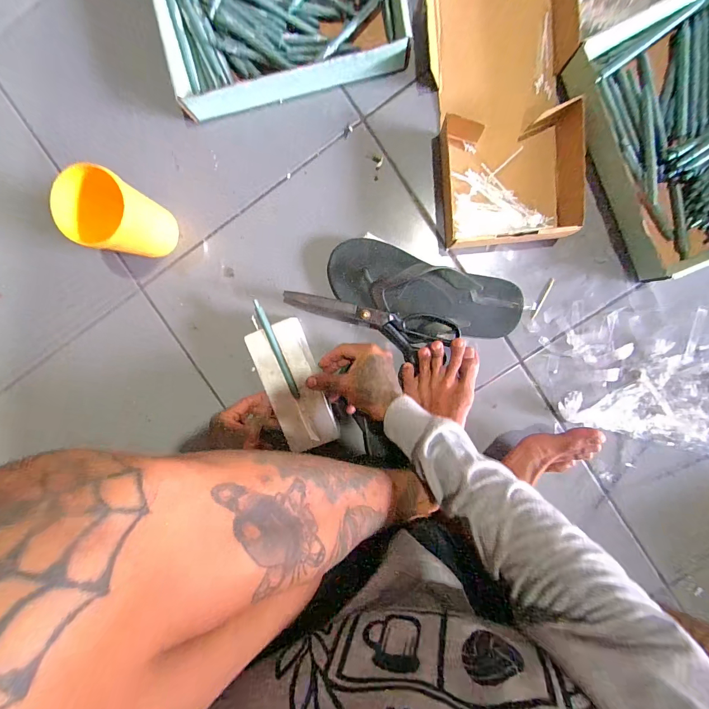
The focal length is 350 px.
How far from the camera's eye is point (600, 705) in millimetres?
205

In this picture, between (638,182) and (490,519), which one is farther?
(638,182)

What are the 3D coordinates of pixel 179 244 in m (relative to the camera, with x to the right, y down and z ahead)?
(-0.255, -0.160, 0.513)

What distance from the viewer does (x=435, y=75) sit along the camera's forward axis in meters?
0.458

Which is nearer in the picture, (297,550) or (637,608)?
(297,550)

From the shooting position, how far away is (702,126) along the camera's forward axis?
426 mm

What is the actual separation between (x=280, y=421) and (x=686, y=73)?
671mm

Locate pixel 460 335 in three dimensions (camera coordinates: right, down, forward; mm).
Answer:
(146, -26, 486)

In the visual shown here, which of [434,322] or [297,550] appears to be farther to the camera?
[434,322]

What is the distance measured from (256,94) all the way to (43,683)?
0.571 m

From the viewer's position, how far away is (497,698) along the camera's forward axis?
0.222m

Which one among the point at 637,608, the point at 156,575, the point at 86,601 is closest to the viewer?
the point at 86,601

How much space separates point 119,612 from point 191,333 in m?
0.460

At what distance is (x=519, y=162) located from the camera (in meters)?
0.471

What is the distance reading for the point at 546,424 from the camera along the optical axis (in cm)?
49.5

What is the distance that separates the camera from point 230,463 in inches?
7.64

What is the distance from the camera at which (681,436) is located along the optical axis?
479 mm

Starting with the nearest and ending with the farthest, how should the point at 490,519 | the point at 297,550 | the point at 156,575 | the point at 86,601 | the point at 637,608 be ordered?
1. the point at 86,601
2. the point at 156,575
3. the point at 297,550
4. the point at 637,608
5. the point at 490,519

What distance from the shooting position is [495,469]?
1.115 feet

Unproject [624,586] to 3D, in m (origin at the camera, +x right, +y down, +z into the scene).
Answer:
(0.199, 0.171, 0.259)

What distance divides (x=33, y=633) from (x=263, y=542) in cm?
9.8

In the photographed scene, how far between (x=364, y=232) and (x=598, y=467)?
47.2 cm

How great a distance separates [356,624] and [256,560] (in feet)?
0.508
